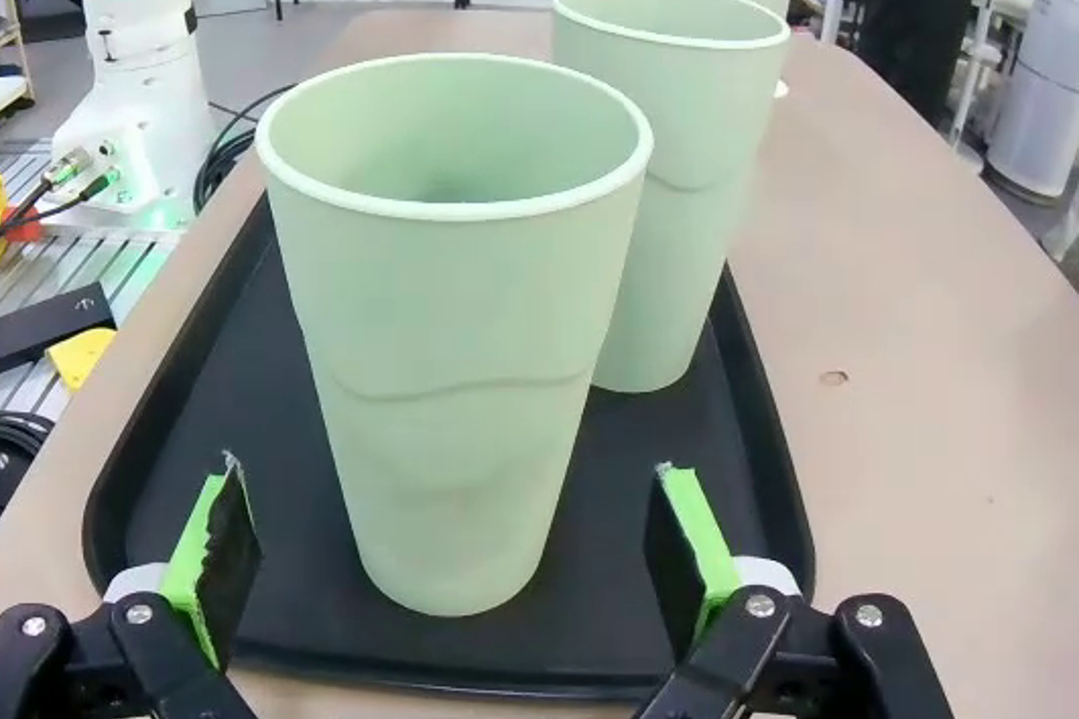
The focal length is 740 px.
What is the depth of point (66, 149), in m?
0.692
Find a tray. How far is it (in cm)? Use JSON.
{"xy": [580, 636], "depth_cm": 21.8}
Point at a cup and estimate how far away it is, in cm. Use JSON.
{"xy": [439, 301], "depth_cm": 13.6}
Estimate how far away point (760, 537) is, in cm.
24.5
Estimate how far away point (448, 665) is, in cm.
21.0
